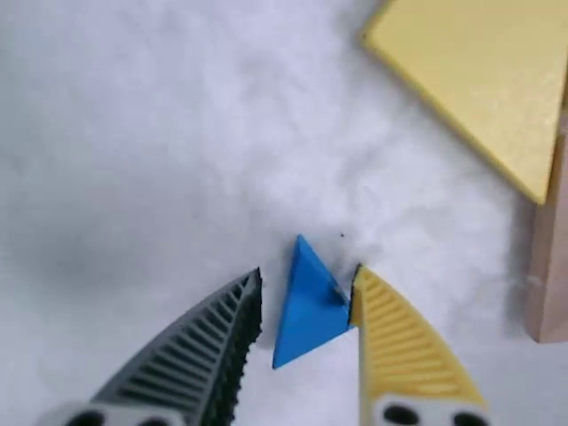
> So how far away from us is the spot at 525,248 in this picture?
I'd estimate 12.6 cm.
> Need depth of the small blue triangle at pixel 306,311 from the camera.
Close to 12.3 cm.
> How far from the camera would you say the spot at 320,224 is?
Looks like 12.3 cm.
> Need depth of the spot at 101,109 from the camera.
It's roughly 11.0 cm from the lens.
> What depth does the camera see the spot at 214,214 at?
I'd estimate 12.1 cm.
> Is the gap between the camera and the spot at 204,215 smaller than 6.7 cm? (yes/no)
no
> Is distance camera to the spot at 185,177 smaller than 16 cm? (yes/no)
yes
